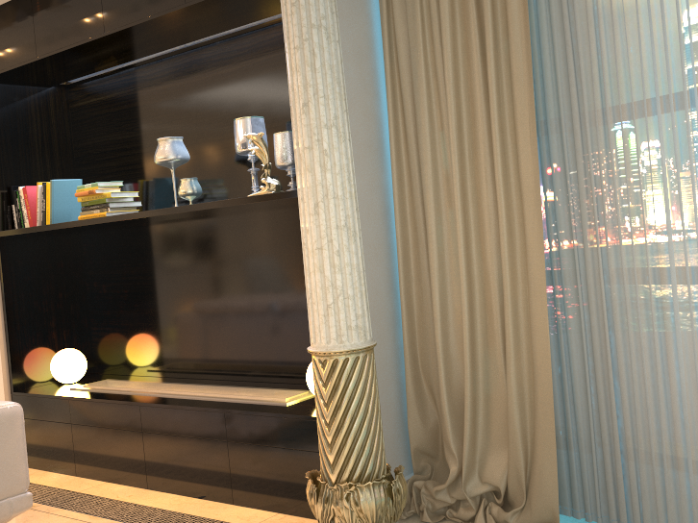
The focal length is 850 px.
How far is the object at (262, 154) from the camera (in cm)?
387.4
